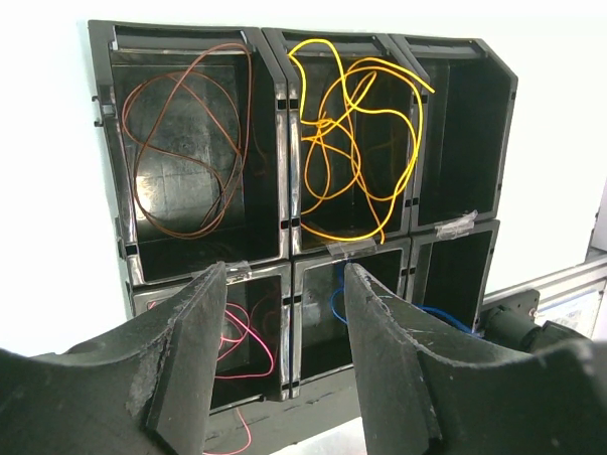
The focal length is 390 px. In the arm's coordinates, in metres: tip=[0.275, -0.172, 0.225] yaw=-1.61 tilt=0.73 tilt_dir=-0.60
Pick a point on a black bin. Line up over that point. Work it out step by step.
Black bin: pixel (178, 189)
Spot straight below the gripper: (178, 181)
Offset right in the image ≈ -0.001 m
Offset up in the image ≈ -0.007 m
Image right, in the arm's axes = (cos(yaw), sin(yaw)) = (cos(-1.61), sin(-1.61)) = (-0.039, -0.999)
Image up, in the arm's axes = (-sin(yaw), cos(yaw)) = (0.999, -0.039)
Move = offset right × image right + offset up × image up = -0.001 × (-0.039, -0.999) + (-0.007) × (0.999, -0.039) = (-0.007, 0.001) m
Goal = tip + move = (0.275, -0.172) + (-0.007, 0.001) = (0.268, -0.171) m
Length of the move = √((-0.007)² + 0.001²) = 0.007 m
Lined up before moving (within 0.02 m)? 0.007 < 0.02, so yes
